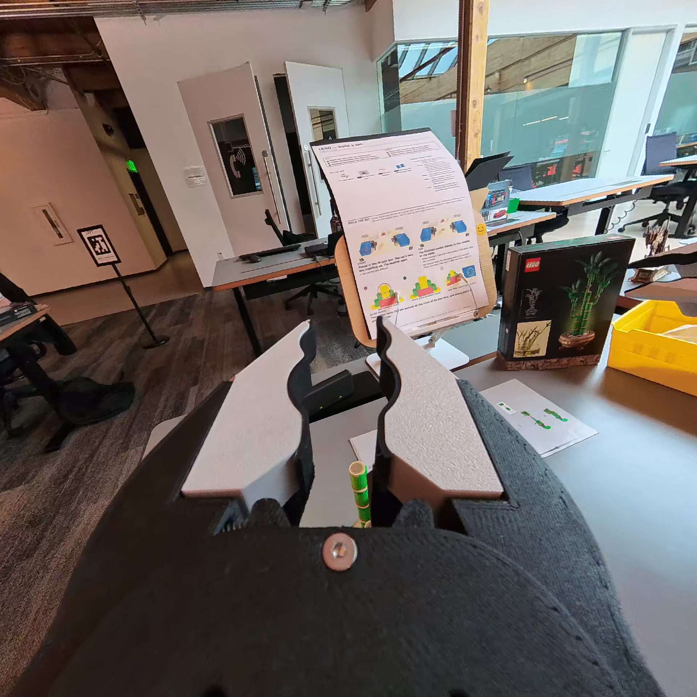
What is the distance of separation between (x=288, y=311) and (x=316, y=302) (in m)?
0.33

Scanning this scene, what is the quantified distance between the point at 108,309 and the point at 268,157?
10.477 ft

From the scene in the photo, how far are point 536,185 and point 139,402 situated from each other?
20.385ft

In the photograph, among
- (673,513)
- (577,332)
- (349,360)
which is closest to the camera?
(673,513)

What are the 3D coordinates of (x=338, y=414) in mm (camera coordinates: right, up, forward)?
(-21, -142, 625)

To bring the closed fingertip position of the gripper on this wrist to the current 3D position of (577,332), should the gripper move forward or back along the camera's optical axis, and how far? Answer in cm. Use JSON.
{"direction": "forward", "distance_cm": 45.4}

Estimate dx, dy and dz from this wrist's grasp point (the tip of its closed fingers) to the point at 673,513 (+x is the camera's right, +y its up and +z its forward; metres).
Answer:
(0.417, -0.226, 0.222)

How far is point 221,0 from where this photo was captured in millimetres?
2964

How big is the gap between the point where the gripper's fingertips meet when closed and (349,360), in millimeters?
2001

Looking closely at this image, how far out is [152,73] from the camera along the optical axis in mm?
3233

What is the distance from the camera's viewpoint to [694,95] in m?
4.73

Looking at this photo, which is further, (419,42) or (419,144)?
(419,42)

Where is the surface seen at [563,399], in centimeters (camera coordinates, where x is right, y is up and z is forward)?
(41.8, -9.9, 57.0)

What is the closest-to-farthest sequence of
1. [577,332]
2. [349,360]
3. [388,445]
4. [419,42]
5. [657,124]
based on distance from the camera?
[388,445] < [577,332] < [349,360] < [419,42] < [657,124]

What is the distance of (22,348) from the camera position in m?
1.71

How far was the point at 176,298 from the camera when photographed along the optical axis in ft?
14.27

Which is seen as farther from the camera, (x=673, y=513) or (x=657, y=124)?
(x=657, y=124)

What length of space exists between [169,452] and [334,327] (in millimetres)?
2596

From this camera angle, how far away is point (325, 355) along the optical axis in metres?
2.26

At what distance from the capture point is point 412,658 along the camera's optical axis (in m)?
0.04

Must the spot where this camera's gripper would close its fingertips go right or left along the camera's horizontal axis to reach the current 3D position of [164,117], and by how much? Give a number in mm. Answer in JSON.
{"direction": "left", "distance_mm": 2154}

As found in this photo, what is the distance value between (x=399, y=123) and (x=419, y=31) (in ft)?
2.81

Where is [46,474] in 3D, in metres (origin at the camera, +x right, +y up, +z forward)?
(-1.653, -0.691, 1.602)

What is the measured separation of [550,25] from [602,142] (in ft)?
6.66

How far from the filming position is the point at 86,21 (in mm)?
3413

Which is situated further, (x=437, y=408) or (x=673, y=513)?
(x=673, y=513)

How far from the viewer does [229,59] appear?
336.2 cm
